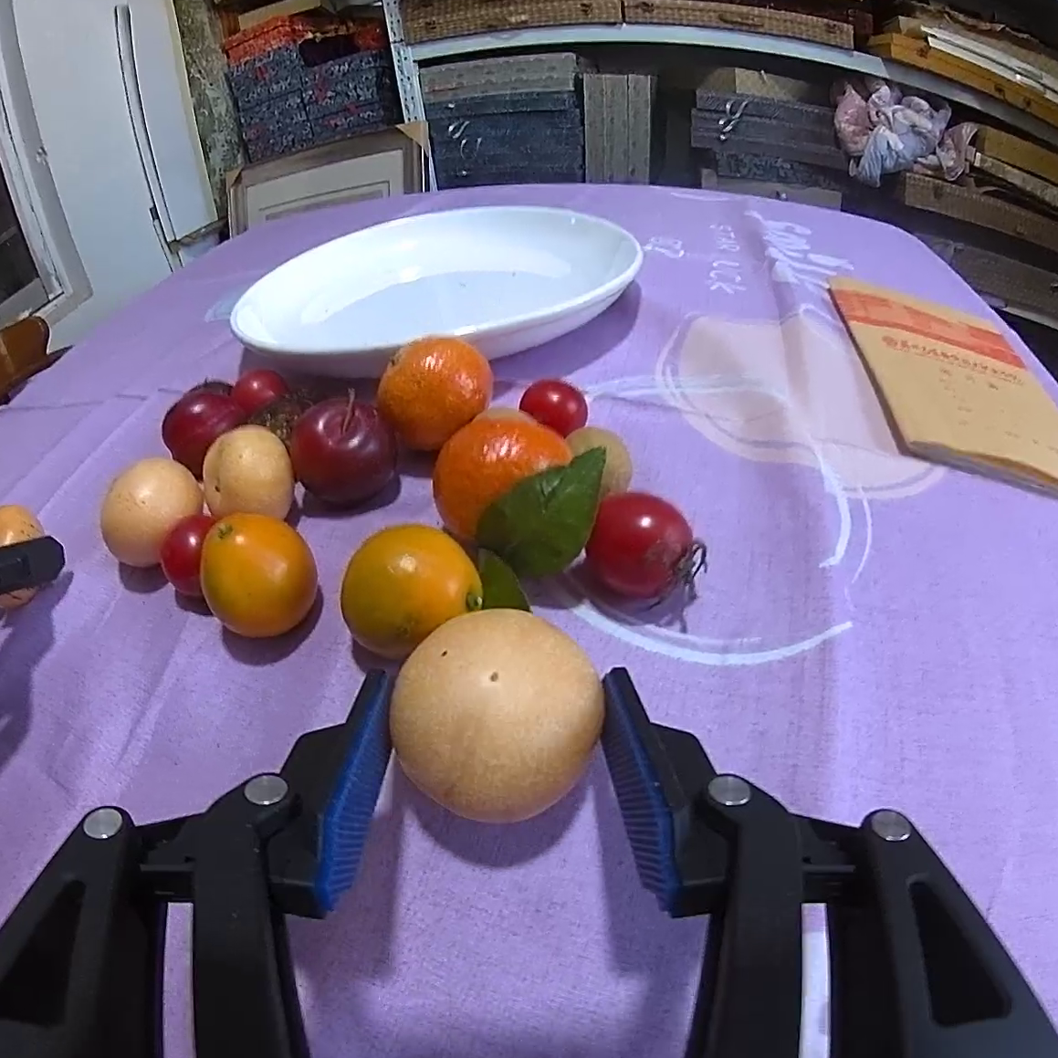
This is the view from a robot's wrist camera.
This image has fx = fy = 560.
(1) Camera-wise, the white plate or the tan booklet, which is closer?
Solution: The tan booklet
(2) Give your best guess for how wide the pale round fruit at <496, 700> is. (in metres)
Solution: About 0.043 m
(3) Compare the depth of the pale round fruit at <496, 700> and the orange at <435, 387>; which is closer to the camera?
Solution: The pale round fruit
